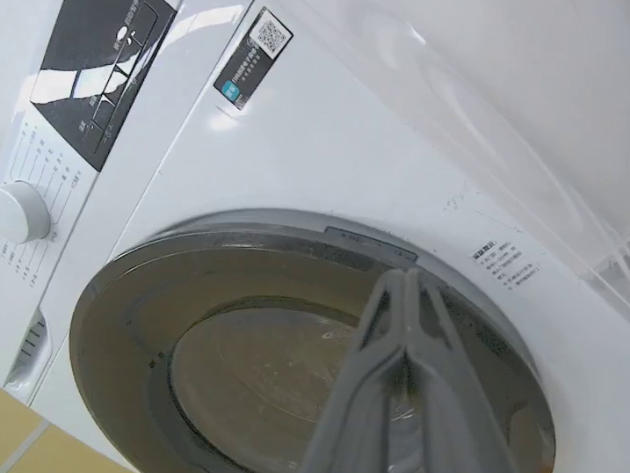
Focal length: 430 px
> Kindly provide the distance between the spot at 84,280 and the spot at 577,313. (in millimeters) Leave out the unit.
461
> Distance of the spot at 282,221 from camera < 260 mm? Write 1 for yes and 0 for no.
0
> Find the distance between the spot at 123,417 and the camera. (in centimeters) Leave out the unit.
51.2
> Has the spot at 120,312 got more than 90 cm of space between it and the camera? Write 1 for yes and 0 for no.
0
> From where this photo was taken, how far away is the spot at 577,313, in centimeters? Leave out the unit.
31.5
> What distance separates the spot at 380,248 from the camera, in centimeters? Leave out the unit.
32.7
